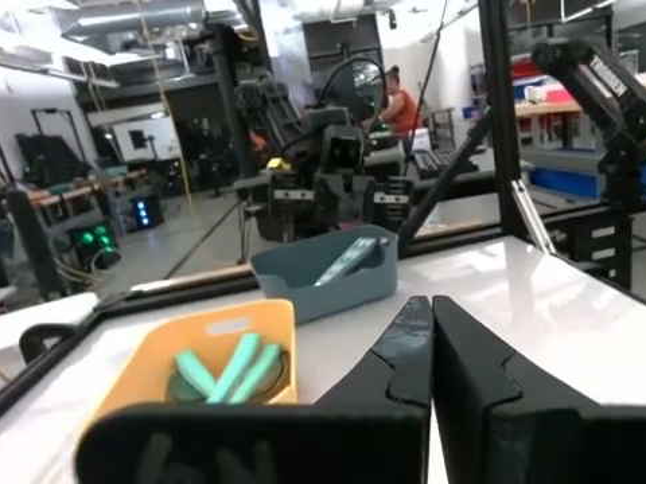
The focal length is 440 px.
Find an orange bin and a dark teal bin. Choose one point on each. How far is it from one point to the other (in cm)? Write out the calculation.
Orange bin: at (206, 334), depth ≈ 46.1 cm
Dark teal bin: at (287, 266), depth ≈ 69.5 cm
Offset in the image plane ≈ 6.8 cm
Depth offset = 69.5 - 46.1 = 23.4 cm
Straight-line distance = √(offset in the image plane² + depth offset²) = √(6.8² + 23.4²) = 24.4 cm
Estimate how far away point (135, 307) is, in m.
0.736
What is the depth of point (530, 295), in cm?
55.4
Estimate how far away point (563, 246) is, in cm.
84.2
